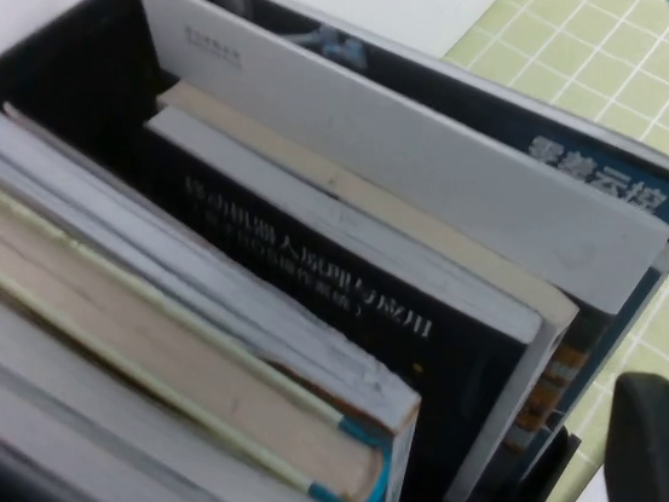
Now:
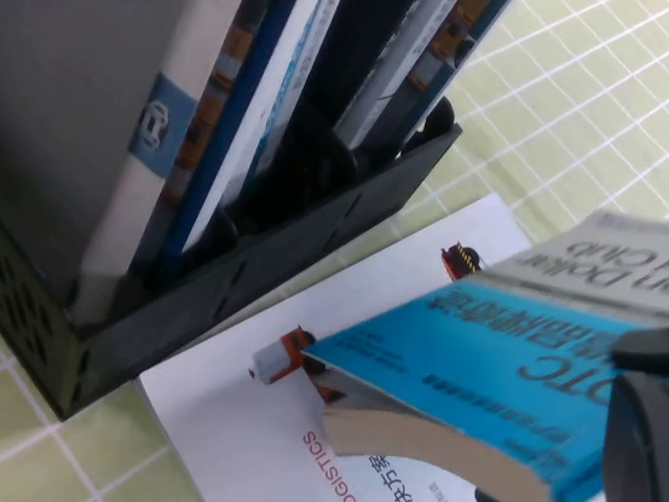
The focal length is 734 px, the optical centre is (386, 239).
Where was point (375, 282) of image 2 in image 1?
out of view
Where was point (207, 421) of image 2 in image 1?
out of view
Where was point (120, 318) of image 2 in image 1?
out of view
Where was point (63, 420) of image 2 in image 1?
out of view
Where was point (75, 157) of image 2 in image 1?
out of view
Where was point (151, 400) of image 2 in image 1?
out of view
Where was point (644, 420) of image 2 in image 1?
on the gripper
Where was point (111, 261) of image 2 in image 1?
out of view
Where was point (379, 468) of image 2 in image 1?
out of view
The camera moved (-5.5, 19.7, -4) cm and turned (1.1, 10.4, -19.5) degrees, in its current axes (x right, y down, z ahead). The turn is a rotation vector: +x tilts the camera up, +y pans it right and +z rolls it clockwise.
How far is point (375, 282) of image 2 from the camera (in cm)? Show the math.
Same point in image 1: out of view, so can't triangulate
Depth ≈ 49.2 cm
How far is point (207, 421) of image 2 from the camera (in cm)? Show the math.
Same point in image 1: out of view, so can't triangulate
Depth ≈ 40.1 cm
